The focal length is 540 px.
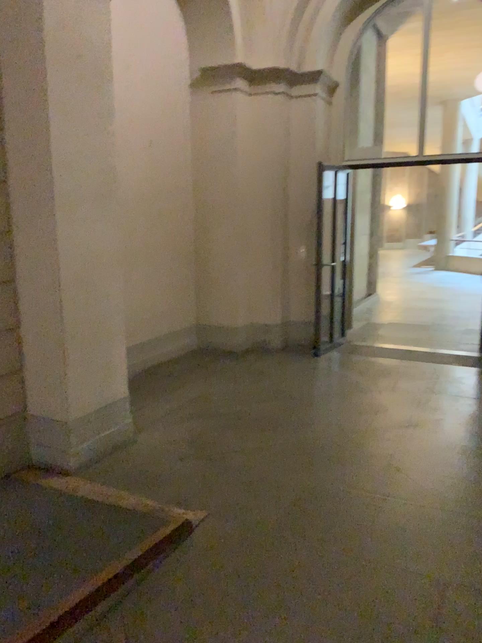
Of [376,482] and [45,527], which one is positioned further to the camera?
[376,482]

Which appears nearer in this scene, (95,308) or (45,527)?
(45,527)

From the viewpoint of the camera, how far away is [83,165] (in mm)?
3162

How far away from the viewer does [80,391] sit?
331 centimetres

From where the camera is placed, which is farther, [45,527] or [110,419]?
[110,419]

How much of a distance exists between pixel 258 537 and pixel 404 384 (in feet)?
8.96

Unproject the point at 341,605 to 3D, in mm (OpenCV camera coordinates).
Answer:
(399, 1145, 2154)

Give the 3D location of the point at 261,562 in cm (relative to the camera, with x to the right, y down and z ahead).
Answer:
(9, 109, 241)

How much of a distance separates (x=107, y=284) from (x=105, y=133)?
0.92m

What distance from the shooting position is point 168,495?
301 cm

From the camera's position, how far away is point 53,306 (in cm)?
313

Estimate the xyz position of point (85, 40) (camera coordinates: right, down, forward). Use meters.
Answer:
(-0.91, -1.62, 3.11)

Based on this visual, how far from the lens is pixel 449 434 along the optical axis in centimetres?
384

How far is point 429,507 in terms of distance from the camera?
9.42 feet

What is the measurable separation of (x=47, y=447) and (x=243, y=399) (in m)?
1.76

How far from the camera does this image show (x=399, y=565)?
7.85ft

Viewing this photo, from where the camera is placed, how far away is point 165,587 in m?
2.25

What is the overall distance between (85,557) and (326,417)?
228cm

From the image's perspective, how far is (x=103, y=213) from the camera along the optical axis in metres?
3.35

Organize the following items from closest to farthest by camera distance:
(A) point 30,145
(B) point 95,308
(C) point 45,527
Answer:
(C) point 45,527 → (A) point 30,145 → (B) point 95,308

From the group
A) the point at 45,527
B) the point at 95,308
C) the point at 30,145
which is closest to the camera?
the point at 45,527

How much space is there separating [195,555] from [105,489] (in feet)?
2.48

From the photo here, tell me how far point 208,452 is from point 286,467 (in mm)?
548
